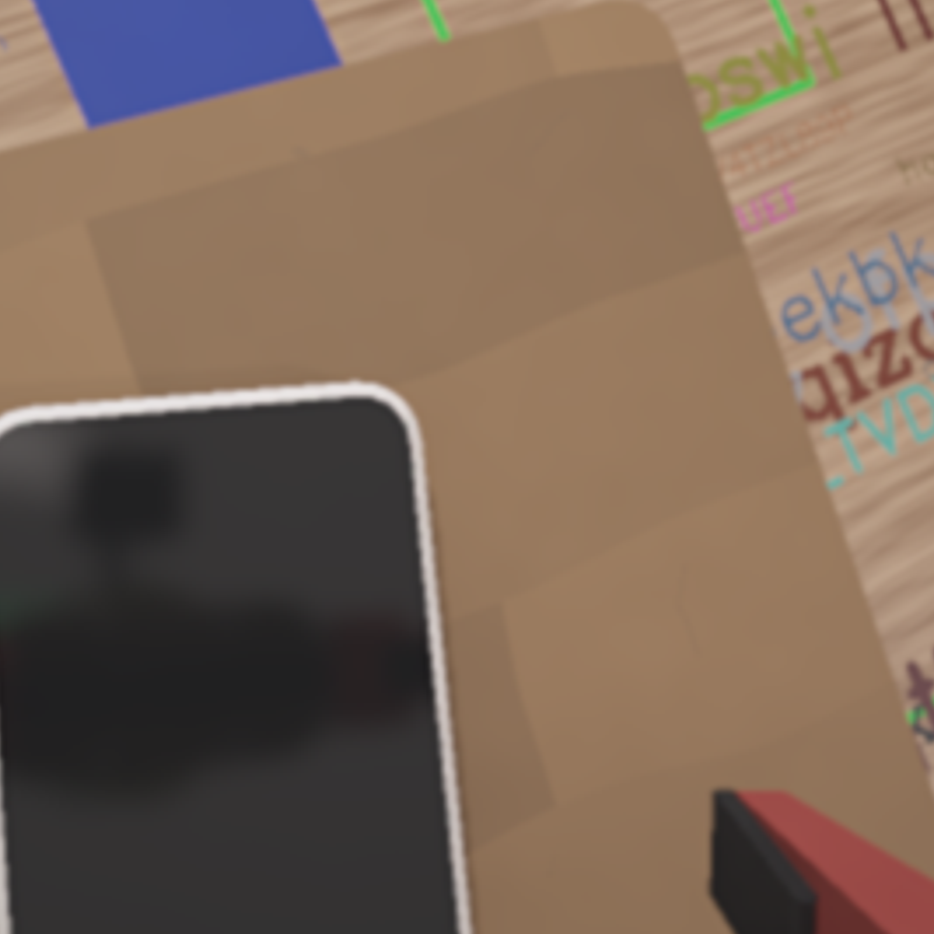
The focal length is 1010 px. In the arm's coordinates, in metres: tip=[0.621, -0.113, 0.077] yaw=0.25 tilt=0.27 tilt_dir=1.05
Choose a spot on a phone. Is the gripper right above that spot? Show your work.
Phone: pixel (218, 736)
Going straight down, the gripper lands at: (272, 734)
Offset right in the picture: about -0.008 m
Offset up in the picture: about 0.000 m
Picture right, in the arm's axes = (cos(yaw), sin(yaw)) = (cos(0.25), sin(0.25)) = (0.969, 0.247)
Picture up, in the arm's axes = (-sin(yaw), cos(yaw)) = (-0.247, 0.969)
Move = offset right * picture right + offset up * picture up = -0.008 * (0.969, 0.247) + 0.000 * (-0.247, 0.969) = (-0.008, -0.002) m
Target = tip + move = (0.621, -0.113) + (-0.008, -0.002) = (0.613, -0.115) m
Length of the move = sqrt((-0.008)^2 + (-0.002)^2) = 0.008 m
Lined up (within 0.02 m)? 0.008 < 0.02, so yes
